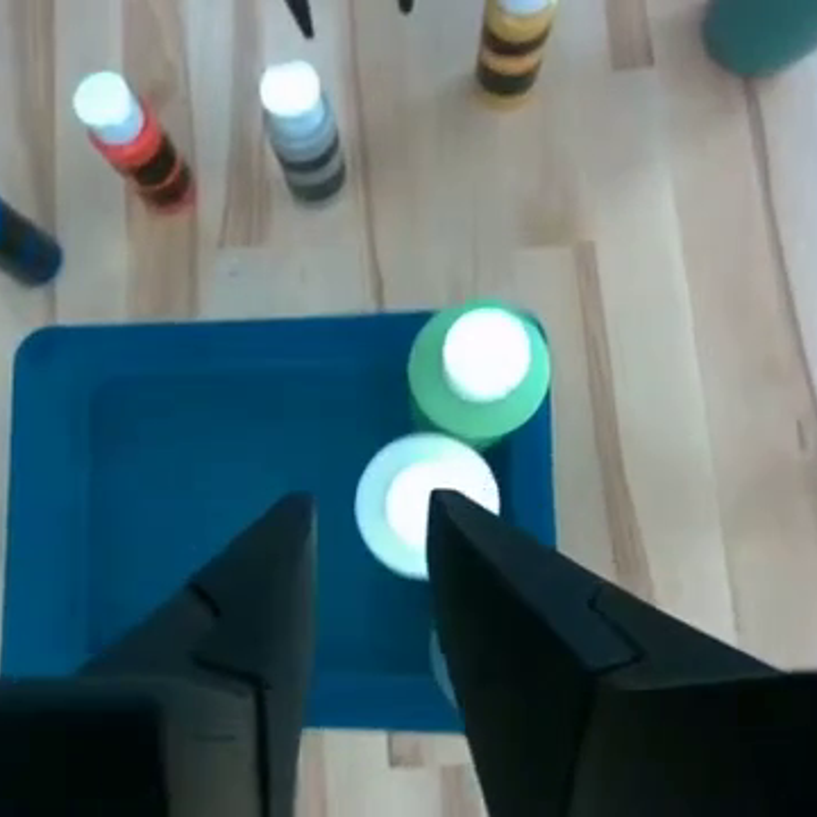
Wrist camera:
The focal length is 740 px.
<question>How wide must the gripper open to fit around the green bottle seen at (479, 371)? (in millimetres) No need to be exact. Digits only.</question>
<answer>49</answer>
